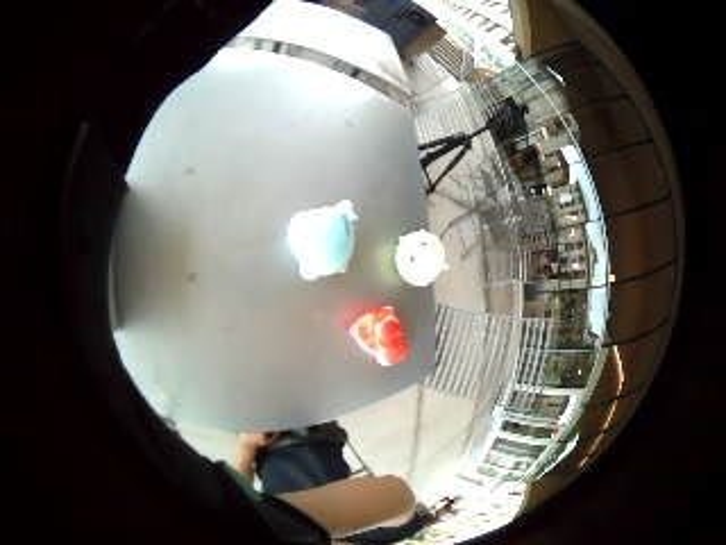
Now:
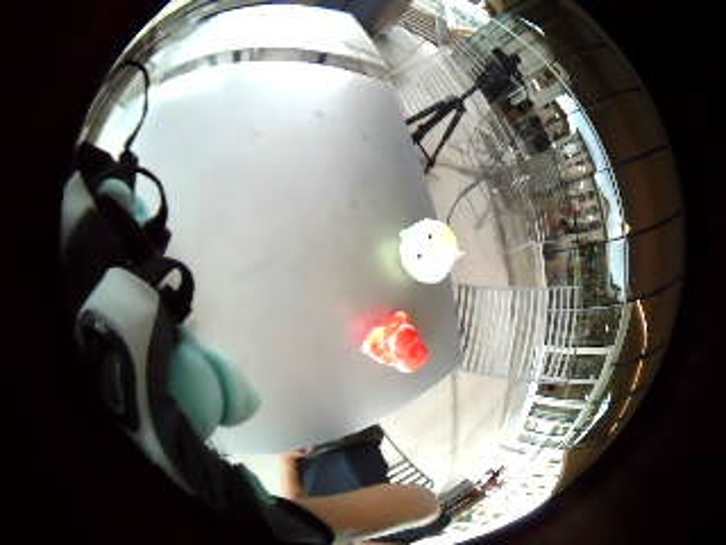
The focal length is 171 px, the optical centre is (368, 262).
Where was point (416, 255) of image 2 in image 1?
[409, 258]
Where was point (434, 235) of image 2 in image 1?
[428, 243]
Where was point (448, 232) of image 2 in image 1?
[439, 245]
